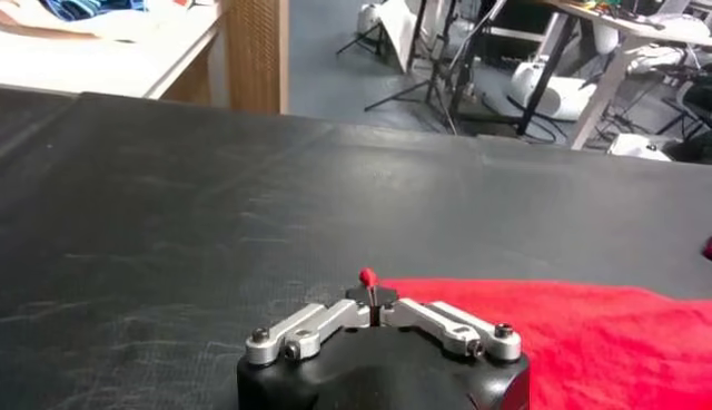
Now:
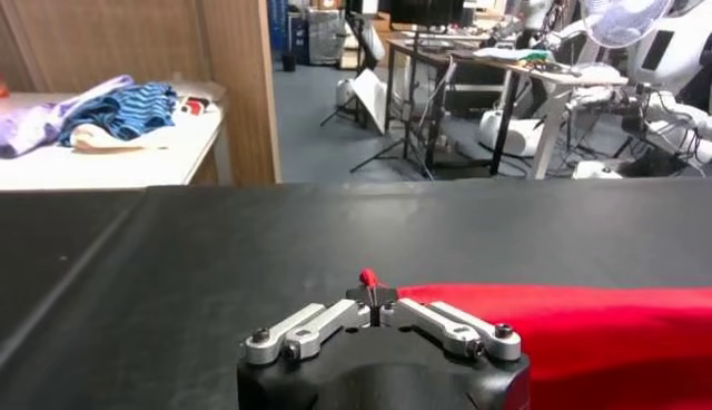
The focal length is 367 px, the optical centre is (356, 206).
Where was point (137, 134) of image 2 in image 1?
[88, 15]
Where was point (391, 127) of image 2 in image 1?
[414, 66]
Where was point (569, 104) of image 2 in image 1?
[629, 64]
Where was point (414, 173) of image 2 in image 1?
[434, 121]
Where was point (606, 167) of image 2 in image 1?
[652, 145]
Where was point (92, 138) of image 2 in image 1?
[18, 10]
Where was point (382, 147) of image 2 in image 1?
[401, 87]
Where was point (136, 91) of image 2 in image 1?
out of view
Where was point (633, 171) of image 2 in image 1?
[681, 153]
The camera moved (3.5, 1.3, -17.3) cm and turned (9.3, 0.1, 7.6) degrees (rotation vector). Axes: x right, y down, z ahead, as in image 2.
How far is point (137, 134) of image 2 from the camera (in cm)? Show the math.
Match in image 1: (88, 15)
Lens distortion: small
Corrected for the turn = (88, 15) rotated by (-9.3, -0.1, -7.6) degrees = (85, 119)
Disparity in x = 85 - 137 = -52 px
Pixels from centre = 85 - 356 = -271 px
Depth = (focal length * move right - pixels from centre * move ahead) / disparity = (367 * 3.5 - (-271) * (-17.3)) / (-52) = (1284.5 - 4688.3) / (-52) = -3403.8 / (-52) = 65.5 cm
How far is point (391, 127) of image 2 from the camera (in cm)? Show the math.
Match in image 1: (414, 66)
Lens distortion: small
Corrected for the turn = (414, 66) rotated by (-9.3, -0.1, -7.6) degrees = (396, 125)
Disparity in x = 396 - 391 = 5 px, too small to triangulate
Estimated depth ~ 334.6 cm
